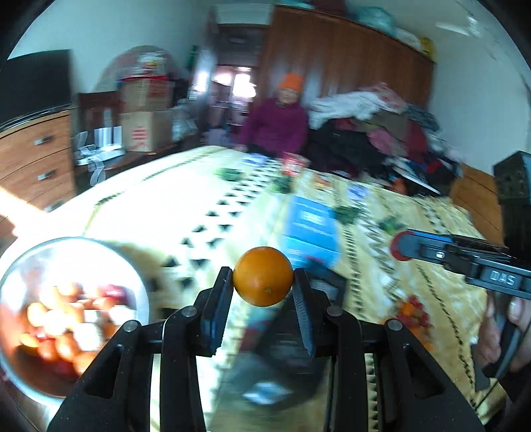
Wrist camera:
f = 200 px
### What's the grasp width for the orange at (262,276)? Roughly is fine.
Somewhere near 0.03m.

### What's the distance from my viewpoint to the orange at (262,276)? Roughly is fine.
About 0.10m.

